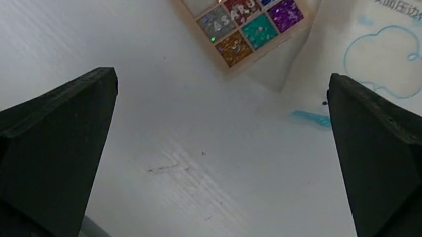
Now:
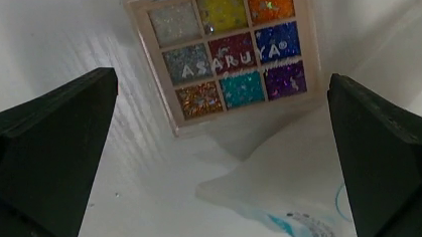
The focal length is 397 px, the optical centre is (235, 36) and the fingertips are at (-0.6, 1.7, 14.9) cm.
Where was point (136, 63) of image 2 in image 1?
[182, 36]
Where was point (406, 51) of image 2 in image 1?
out of view
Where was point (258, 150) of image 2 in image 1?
[289, 76]
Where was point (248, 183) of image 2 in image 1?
[292, 101]
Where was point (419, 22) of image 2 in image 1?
out of view
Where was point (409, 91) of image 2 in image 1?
out of view
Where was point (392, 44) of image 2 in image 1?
out of view
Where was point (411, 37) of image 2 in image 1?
out of view
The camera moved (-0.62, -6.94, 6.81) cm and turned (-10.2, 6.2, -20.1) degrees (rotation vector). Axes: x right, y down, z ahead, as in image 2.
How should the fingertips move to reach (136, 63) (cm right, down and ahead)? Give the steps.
Match in image 1: (182, 36)
Lens distortion: small
With the camera's turn undone = (182, 36) rotated by (10.2, -6.2, 20.1) degrees = (153, -62)
Parallax in y = -62 - 63 = -125 px
Pixels from centre = -62 - 36 = -98 px
Depth = (focal length * move down - pixels from centre * move ahead) / parallax = (397 * (-6.94) - (-98) * 6.81) / (-125) = (-2755.18 - (-667.38)) / (-125) = -2087.8 / (-125) = 16.7 cm
Right of the camera = (x - centre x) * depth / focal length = (136 - 235) * 16.7 / 397 = -4.2 cm
Down from the camera = (y - centre y) * depth / focal length = (63 - 36) * 16.7 / 397 = 1.1 cm
From the fingertips = (right, down, depth) - fingertips = (-4.2, 1.1, 16.7) - (-0.6, 1.7, 14.9) = (-3.6, -0.6, 1.8) cm
Would the fingertips close on that exact spot? maybe
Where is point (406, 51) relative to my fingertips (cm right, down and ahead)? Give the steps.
Match in image 1: out of view, so can't triangulate
Depth ~ 15.7 cm
Right of the camera = (x - centre x) * depth / focal length = (406 - 235) * 15.7 / 397 = 6.8 cm
Down from the camera = (y - centre y) * depth / focal length = (51 - 36) * 15.7 / 397 = 0.6 cm
From the fingertips = (right, down, depth) - fingertips = (6.8, 0.6, 15.7) - (-0.6, 1.7, 14.9) = (7.4, -1.1, 0.8) cm
Would the fingertips close on that exact spot? no
